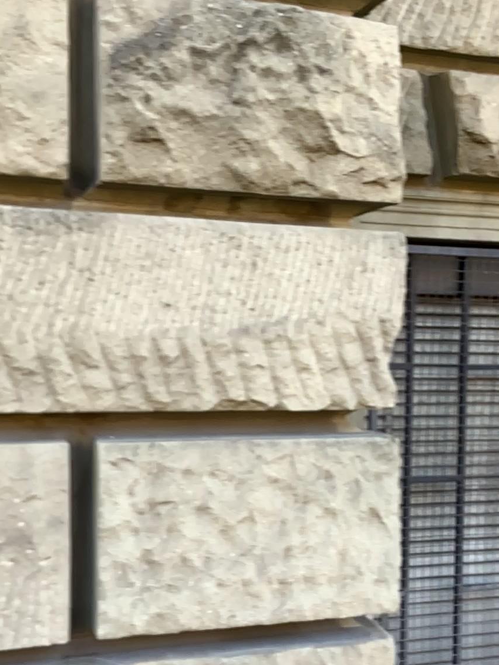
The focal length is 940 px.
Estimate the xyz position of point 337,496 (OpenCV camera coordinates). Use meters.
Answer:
(0.21, 0.39, 2.23)

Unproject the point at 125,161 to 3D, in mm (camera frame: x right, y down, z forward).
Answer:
(-271, -375, 2108)

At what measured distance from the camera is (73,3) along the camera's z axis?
6.88 feet

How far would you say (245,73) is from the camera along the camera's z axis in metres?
2.16

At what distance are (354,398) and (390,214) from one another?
0.56 m

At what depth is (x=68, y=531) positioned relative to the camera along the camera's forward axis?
6.78 feet

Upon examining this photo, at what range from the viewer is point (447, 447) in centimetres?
310

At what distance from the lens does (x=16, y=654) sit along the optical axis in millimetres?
2025

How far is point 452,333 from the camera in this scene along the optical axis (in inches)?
122

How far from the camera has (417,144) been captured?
278 cm

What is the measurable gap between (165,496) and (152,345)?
34 centimetres

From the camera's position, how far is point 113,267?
2088 millimetres

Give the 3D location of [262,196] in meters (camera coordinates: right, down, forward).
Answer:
(0.03, -0.32, 2.23)

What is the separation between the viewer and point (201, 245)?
2.15 metres

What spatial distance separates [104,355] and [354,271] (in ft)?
2.09
